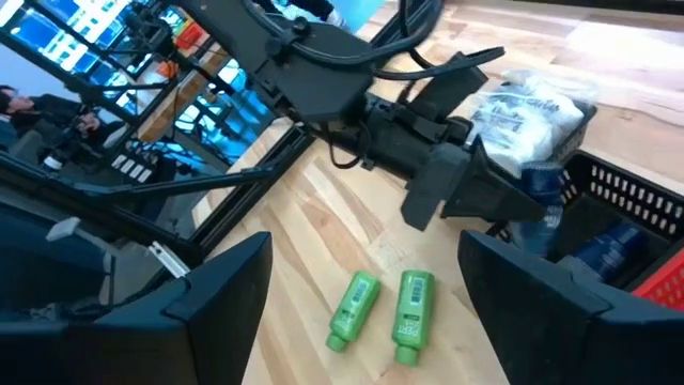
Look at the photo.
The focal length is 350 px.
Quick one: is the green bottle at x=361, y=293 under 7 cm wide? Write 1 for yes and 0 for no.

1

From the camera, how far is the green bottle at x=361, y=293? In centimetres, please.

~42.0 cm.

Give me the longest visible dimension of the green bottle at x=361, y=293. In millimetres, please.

~99 mm.

